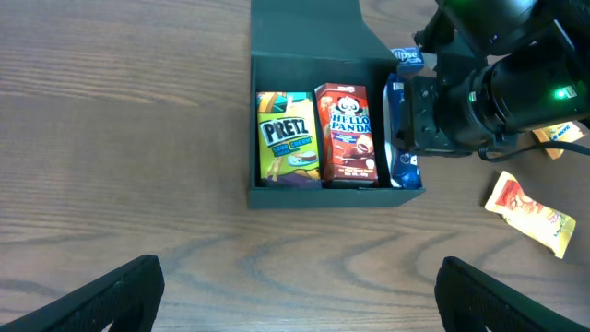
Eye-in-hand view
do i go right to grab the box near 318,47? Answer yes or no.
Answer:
Yes.
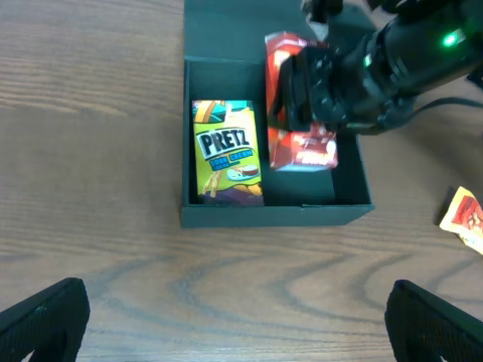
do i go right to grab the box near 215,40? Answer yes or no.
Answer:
No.
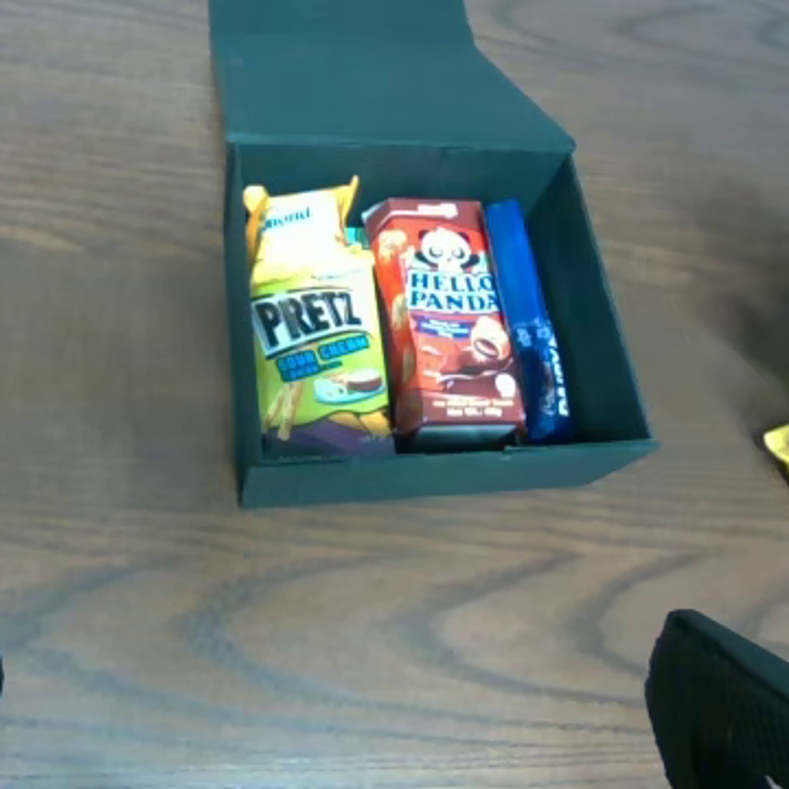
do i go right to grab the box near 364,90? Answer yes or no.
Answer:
Yes.
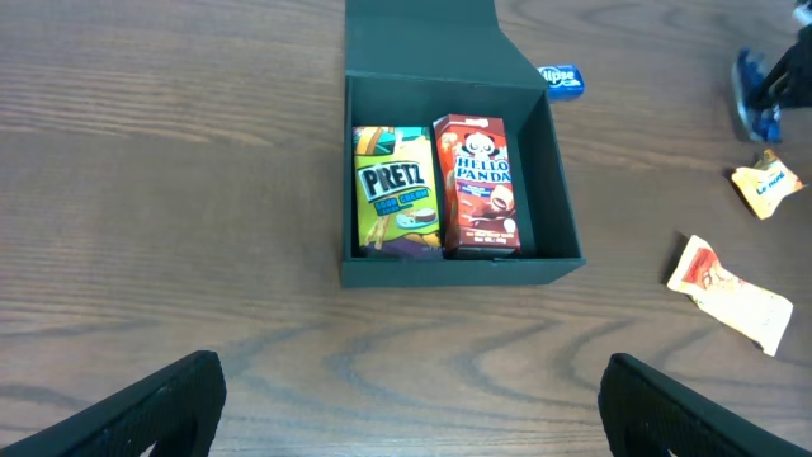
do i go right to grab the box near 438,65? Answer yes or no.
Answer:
Yes.
